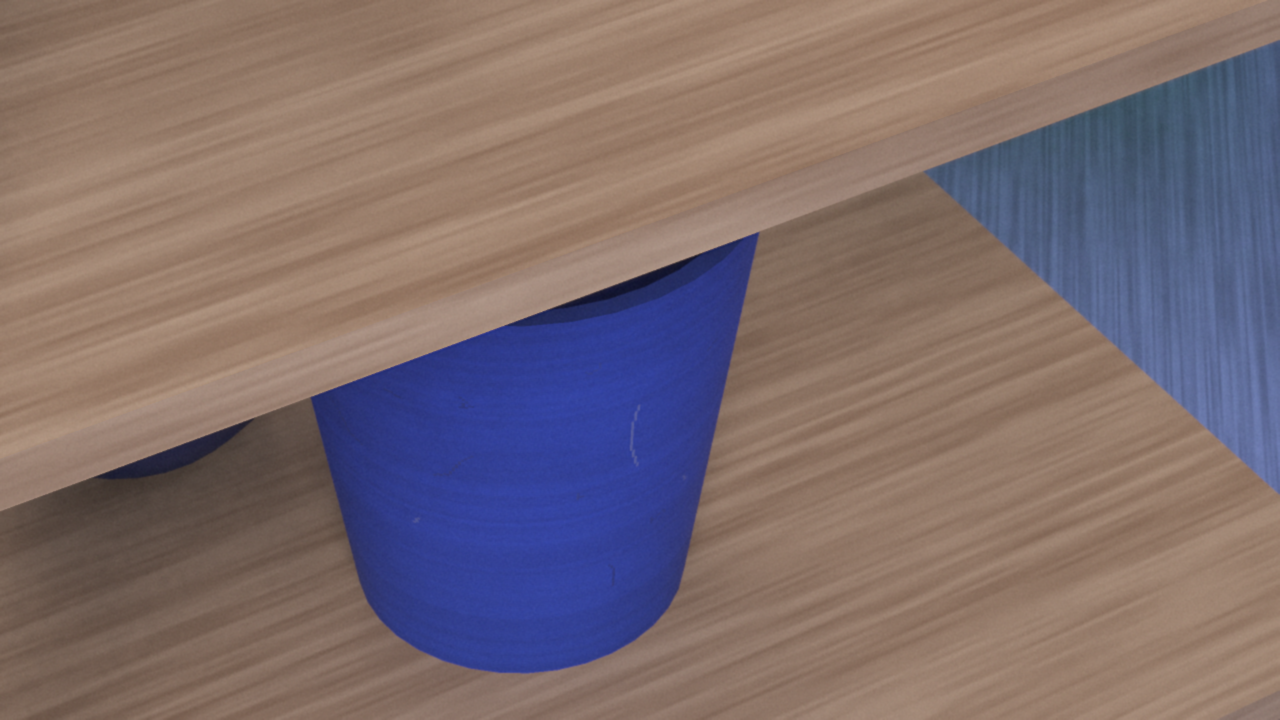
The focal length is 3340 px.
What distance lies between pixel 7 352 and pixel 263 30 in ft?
0.207

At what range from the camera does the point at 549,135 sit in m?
0.377

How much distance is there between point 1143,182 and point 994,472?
0.304 ft

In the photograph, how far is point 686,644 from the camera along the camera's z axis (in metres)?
0.499

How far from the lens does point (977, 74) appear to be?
387mm

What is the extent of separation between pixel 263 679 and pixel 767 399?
0.100m

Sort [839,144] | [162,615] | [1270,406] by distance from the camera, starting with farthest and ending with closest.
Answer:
[1270,406] → [162,615] → [839,144]

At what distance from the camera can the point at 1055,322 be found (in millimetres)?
558

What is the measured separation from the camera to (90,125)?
0.378 meters

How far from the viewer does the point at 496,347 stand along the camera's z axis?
1.445 feet

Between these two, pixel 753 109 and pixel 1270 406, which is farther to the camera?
pixel 1270 406

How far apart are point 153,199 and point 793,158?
0.071m

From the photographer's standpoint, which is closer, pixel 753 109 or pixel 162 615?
pixel 753 109

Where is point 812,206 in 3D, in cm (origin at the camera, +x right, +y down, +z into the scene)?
(2.0, -1.7, 37.7)

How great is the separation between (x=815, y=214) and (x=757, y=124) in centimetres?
20.2

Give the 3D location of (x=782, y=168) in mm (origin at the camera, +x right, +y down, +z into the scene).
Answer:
(16, -21, 373)

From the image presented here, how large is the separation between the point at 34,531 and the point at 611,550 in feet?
0.320

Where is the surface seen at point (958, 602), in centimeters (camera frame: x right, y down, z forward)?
(4.8, 3.7, 50.6)

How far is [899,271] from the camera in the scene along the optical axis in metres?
0.568

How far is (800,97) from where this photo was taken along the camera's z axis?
383 millimetres

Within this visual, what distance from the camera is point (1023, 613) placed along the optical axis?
1.656ft

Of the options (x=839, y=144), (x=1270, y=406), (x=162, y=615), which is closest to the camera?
(x=839, y=144)
